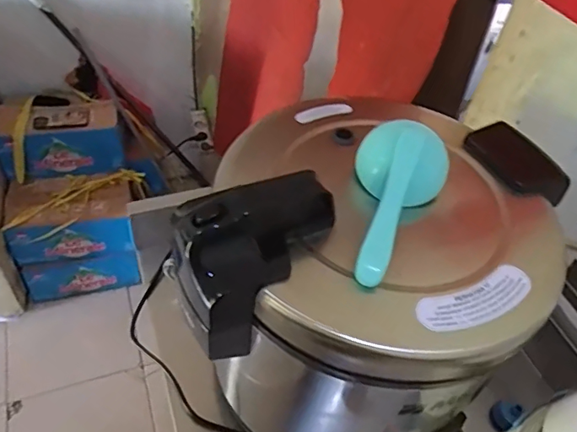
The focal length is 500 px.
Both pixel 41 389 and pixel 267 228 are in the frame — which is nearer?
pixel 267 228

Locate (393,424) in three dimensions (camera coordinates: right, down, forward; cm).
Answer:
(12.9, 25.7, 62.2)

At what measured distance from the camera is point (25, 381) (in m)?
1.653

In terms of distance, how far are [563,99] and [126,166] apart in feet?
4.795

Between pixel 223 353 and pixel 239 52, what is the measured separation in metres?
1.512

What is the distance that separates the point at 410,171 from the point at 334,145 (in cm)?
13.6

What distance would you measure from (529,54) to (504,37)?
0.168 feet

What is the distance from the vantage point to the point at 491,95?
0.823 m

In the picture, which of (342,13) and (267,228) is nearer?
(267,228)

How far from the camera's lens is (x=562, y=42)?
2.208ft

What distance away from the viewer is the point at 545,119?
2.393 ft

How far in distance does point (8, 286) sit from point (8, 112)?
1.902ft

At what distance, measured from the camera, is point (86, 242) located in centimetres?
172.2

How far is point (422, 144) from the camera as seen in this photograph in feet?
1.581

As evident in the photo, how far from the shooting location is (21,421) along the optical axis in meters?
1.567

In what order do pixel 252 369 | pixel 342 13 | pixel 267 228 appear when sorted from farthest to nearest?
1. pixel 342 13
2. pixel 252 369
3. pixel 267 228

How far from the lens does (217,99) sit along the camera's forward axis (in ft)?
6.393

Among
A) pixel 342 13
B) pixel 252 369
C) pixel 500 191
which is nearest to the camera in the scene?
pixel 500 191

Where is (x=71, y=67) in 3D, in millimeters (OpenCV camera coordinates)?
(-760, -518, 1764)

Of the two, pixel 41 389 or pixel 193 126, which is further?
pixel 193 126

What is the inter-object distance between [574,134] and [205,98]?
146.4 cm

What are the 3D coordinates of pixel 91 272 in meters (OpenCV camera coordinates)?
(-0.711, 0.202, 1.820)

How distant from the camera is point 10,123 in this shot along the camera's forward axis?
5.638ft
